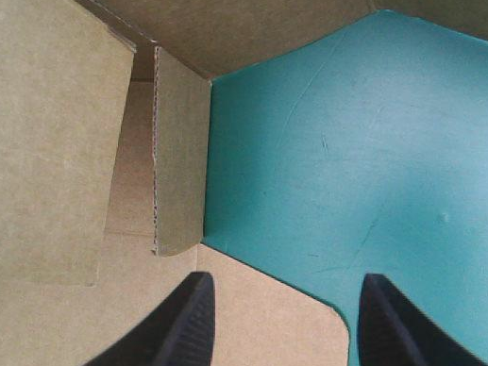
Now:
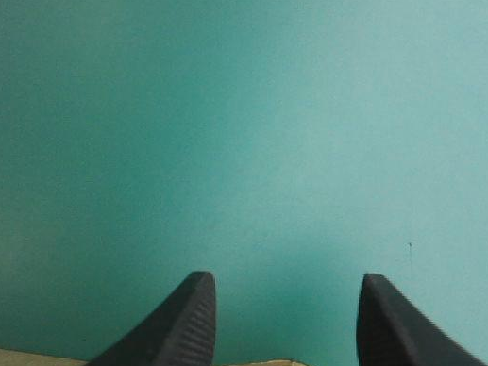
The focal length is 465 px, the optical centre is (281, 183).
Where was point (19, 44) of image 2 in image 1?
out of view
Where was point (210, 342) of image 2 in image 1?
on the gripper
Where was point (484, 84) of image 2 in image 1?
out of view
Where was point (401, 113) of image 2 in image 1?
out of view
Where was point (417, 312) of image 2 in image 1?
on the gripper
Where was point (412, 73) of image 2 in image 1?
out of view
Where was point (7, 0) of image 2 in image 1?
out of view
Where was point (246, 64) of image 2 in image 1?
out of view
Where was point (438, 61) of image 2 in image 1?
out of view
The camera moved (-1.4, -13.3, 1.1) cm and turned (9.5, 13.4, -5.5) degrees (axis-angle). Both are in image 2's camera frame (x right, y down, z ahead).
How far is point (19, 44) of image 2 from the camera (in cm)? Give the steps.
Match in image 1: out of view, so can't triangulate
Depth ≈ 30.6 cm
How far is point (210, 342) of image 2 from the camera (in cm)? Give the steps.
Match in image 1: it moves with the camera, so can't triangulate
Depth ≈ 11.5 cm
